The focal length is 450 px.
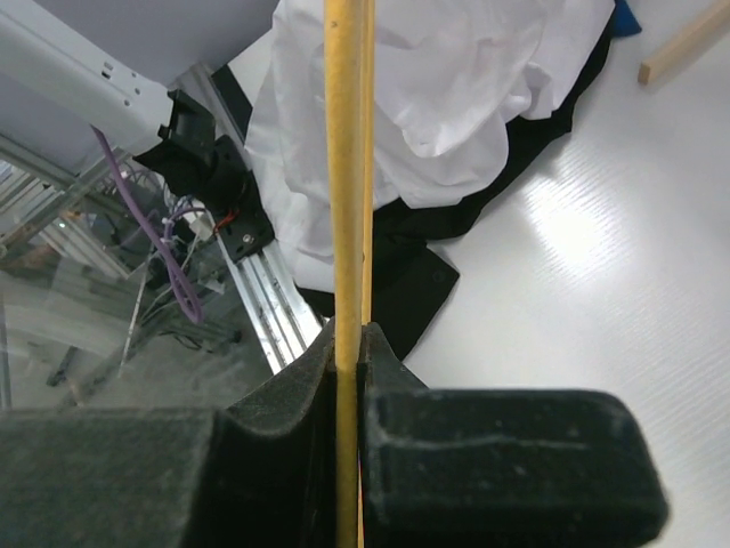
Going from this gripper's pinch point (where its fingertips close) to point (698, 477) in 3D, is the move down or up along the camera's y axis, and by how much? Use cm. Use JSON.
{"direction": "down", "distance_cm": 13.4}

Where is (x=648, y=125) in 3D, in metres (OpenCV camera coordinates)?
(0.264, -0.140, 0.427)

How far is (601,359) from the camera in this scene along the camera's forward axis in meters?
0.37

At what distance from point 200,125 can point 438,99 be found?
26.0 cm

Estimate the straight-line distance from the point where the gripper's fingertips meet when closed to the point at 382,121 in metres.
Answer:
0.29

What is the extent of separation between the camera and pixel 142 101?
42.7 cm

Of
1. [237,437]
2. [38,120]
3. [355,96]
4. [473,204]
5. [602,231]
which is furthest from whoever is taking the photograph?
[38,120]

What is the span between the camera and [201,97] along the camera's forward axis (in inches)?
27.56

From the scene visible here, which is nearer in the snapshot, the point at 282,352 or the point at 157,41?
the point at 282,352

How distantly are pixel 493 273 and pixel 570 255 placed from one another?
0.07m

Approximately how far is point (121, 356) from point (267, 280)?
0.79m

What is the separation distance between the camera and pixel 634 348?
366mm

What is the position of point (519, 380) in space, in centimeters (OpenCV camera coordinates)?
(12.7, 9.6, 39.0)

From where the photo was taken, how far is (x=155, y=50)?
27.24 inches

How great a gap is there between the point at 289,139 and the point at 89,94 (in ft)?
0.58

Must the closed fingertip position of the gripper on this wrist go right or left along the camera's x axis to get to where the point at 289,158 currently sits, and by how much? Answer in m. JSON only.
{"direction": "left", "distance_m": 0.079}

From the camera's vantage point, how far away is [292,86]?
395 mm

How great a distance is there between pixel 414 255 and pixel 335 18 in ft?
1.22

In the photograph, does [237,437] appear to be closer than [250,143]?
Yes

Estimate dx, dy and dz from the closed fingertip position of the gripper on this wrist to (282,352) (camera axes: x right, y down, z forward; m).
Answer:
(-0.096, 0.071, 0.335)

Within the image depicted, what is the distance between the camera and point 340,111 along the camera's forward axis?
0.08 m

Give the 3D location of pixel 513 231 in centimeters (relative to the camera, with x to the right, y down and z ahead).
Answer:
(13.7, -3.9, 43.9)

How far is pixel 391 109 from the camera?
0.39 m

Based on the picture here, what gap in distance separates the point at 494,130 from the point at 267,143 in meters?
0.26

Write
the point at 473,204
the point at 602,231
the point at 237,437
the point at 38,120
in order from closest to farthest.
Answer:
the point at 237,437, the point at 602,231, the point at 473,204, the point at 38,120

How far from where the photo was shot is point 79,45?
38.2 cm

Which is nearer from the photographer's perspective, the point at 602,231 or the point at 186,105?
the point at 602,231
